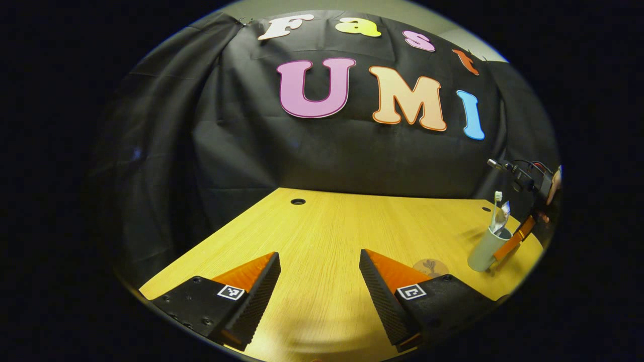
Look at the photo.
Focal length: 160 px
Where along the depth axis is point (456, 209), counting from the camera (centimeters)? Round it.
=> ~48 centimeters
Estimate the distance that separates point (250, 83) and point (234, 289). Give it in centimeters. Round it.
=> ~74 centimeters
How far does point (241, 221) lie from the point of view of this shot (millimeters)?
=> ~389 millimeters
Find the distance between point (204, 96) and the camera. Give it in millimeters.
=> ~493 millimeters
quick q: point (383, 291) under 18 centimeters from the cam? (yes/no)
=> yes
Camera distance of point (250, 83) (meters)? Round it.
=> ~0.49 meters
